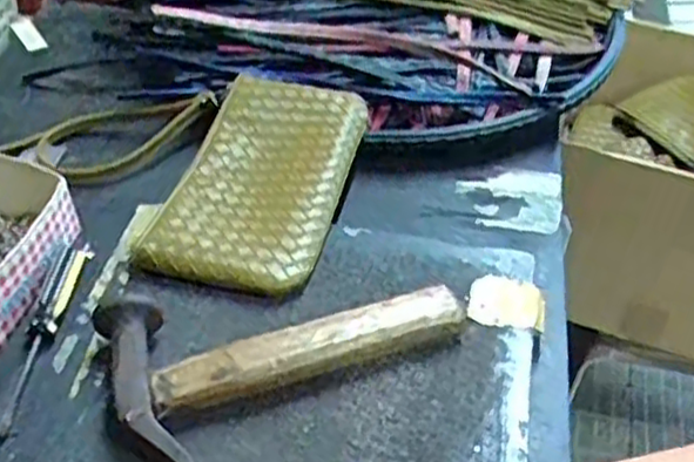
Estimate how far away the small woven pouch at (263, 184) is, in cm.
57.3
